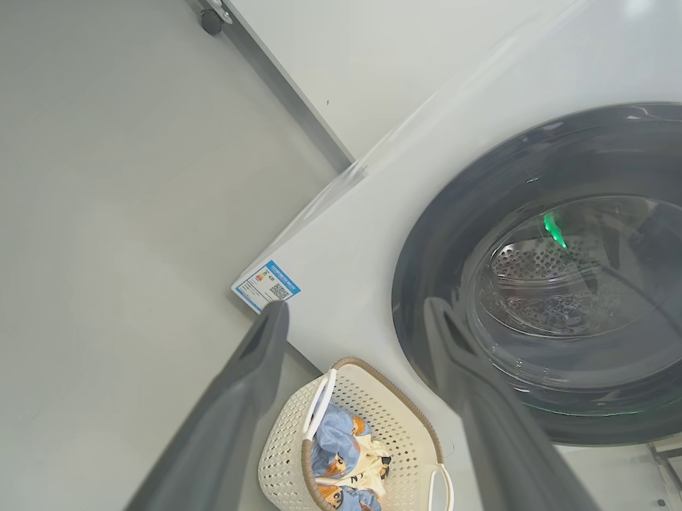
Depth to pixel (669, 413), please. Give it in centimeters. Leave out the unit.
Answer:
40.5
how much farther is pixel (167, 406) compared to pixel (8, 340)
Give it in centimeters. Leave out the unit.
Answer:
8.3
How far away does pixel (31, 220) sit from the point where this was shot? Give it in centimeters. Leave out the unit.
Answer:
38.9
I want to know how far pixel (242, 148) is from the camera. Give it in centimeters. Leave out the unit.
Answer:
70.9
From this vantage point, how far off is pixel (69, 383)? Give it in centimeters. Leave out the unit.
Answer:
35.5
